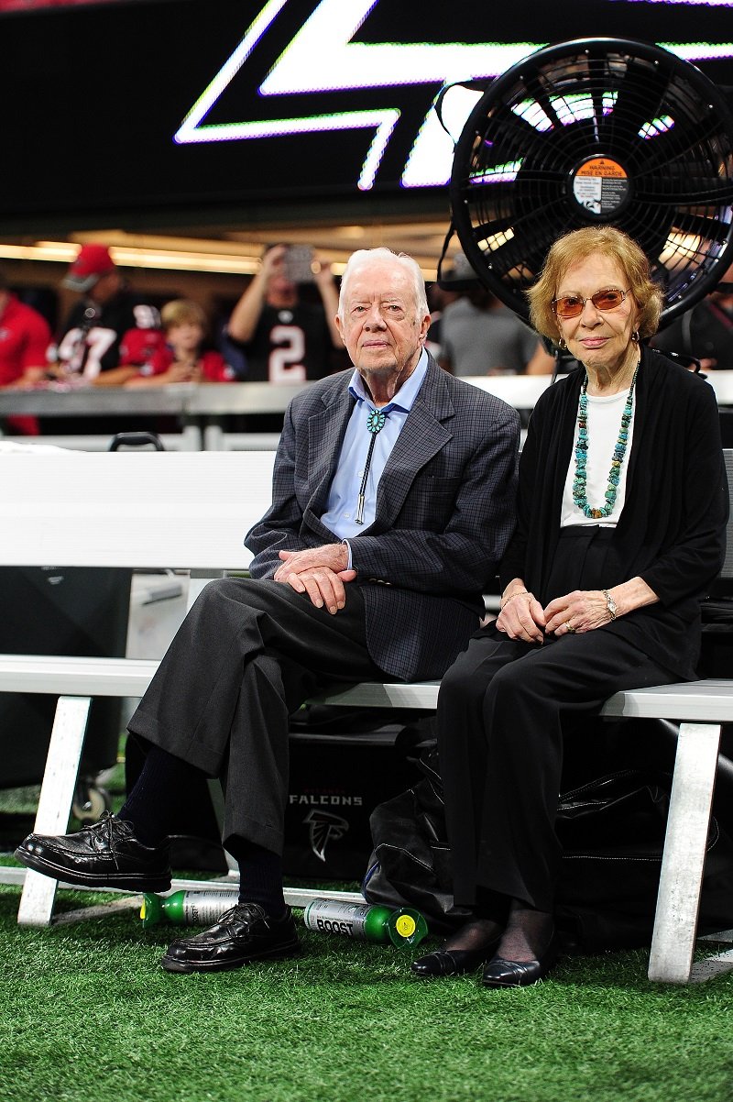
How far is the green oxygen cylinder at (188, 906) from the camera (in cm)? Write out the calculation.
Opposite edges: (140, 906), (234, 906)
Physical size: about 18.9 cm
Size in pixels = 234 - 140 = 94 px
Focal length: about 2690 px
Depth = focal length * physical size / size in pixels = 2690 * 18.9 / 94 = 540.9 cm
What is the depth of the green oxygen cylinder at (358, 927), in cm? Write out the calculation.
Opposite edges: (303, 916), (428, 931)
Physical size: about 24.2 cm
Size in pixels = sqrt((428 - 303)^2 + (931 - 916)^2) = 126 px
Depth = focal length * physical size / size in pixels = 2690 * 24.2 / 126 = 516.7 cm
